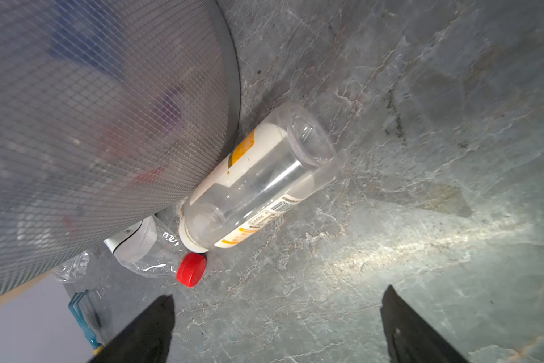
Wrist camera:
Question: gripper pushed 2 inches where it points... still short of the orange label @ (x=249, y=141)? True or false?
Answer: true

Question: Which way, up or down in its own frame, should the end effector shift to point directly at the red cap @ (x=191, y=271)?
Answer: down

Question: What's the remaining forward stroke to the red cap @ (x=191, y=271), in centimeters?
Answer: about 12.7 centimeters

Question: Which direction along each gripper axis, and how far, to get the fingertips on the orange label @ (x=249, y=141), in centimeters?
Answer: left by 1.7 centimeters / up by 3.1 centimeters / forward by 8.8 centimeters

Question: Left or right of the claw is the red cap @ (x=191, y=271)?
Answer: left

